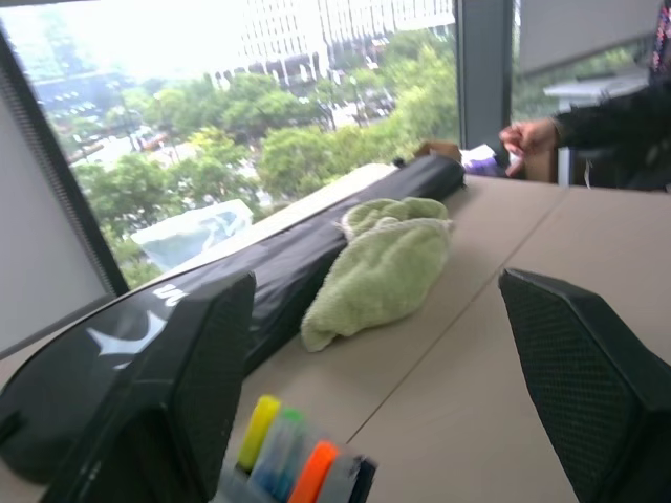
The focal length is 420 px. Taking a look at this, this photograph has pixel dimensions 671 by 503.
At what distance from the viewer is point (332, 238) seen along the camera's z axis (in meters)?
0.55

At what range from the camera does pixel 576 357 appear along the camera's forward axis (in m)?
0.07

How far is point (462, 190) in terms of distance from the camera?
2.399 ft

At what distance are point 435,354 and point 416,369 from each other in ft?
0.08

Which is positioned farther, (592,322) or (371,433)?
(371,433)

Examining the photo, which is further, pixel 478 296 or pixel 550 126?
pixel 550 126

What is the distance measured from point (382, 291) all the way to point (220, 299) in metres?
0.35

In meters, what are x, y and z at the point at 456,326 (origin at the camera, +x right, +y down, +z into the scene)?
(0.119, 0.073, 0.408)

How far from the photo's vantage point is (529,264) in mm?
481

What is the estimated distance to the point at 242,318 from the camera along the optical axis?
91 millimetres

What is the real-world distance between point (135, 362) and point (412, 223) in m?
0.43

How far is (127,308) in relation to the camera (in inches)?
19.08

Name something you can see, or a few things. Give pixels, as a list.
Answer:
- orange-capped pen (315, 473)

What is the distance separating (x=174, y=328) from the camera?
0.07 metres

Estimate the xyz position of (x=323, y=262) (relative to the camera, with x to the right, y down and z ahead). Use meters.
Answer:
(-0.015, 0.011, 0.496)

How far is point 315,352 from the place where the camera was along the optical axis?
16.36 inches

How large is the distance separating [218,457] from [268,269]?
1.424 ft
